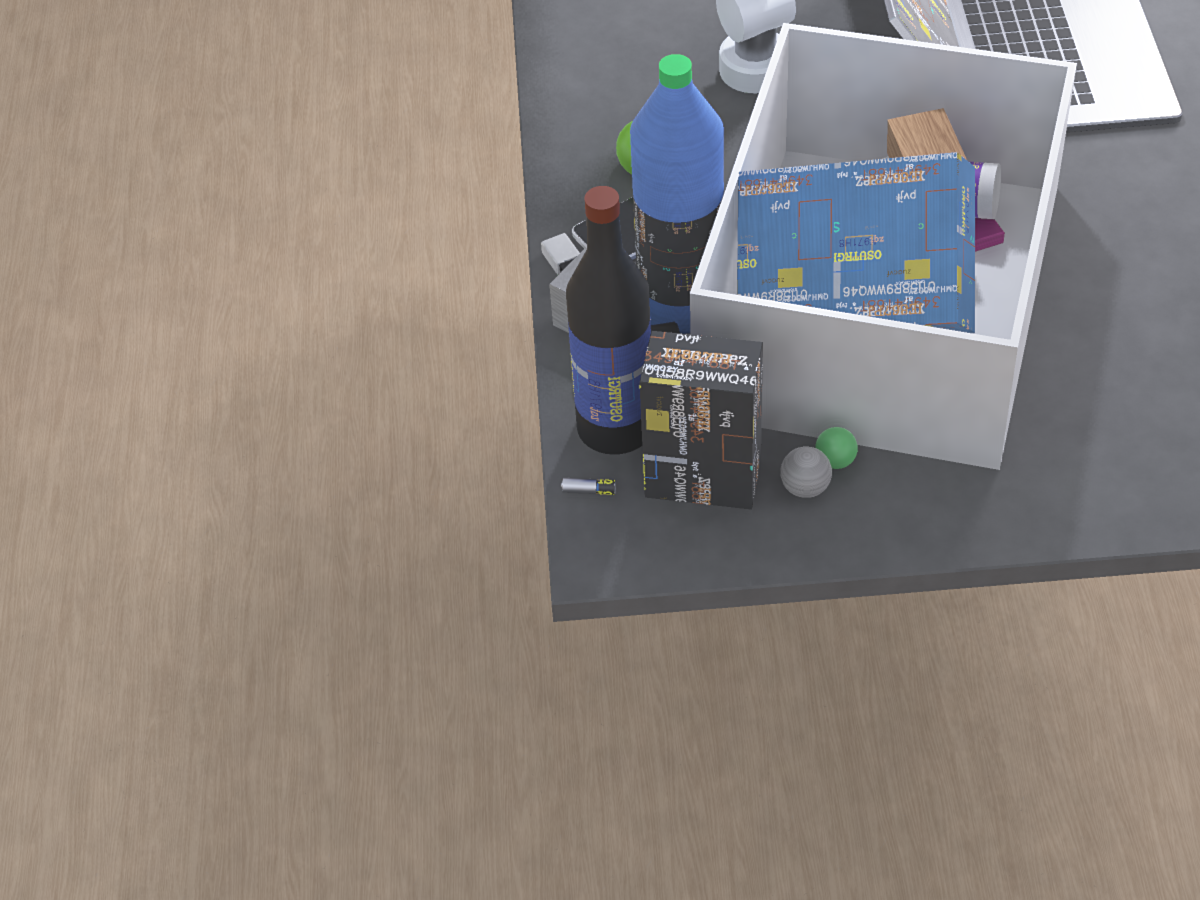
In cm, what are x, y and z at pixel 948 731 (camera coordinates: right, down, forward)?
(45.4, 36.7, 281.5)

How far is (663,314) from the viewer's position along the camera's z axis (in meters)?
2.17

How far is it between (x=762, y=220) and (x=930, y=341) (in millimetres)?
224

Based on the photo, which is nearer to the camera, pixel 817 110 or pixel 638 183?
pixel 638 183

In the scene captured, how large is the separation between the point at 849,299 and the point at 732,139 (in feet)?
1.35

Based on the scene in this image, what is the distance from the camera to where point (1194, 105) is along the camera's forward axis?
2.37 m

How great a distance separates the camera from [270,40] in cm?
380.4

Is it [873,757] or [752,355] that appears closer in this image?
[752,355]

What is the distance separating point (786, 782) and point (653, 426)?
94.7cm

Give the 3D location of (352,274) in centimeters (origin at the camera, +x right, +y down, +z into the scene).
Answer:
(-39.1, -27.7, 341.4)

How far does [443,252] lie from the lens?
135.33 inches

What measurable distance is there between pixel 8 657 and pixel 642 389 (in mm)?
1379

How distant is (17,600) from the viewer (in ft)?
9.92

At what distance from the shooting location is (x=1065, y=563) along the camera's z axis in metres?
1.98

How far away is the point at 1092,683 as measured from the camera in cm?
285.3

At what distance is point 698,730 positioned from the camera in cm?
283.4
